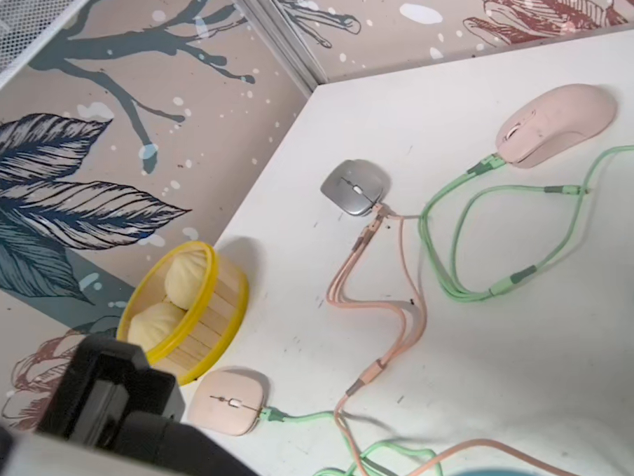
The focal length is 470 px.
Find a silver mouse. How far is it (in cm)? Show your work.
Pixel: (354, 186)
Opposite edges: (339, 208), (375, 164)
Apparent span = √((375 - 339)² + (208 - 164)²) = 57 px
Physical span ≈ 7.2 cm
Distance = focal length × physical span / apparent span = 470 × 7.2 / 57 = 59.4 cm
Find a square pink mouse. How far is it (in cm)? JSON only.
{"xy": [228, 399], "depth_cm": 48.6}
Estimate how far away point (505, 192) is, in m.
0.465
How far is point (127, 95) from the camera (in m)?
0.677
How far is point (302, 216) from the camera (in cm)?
63.7
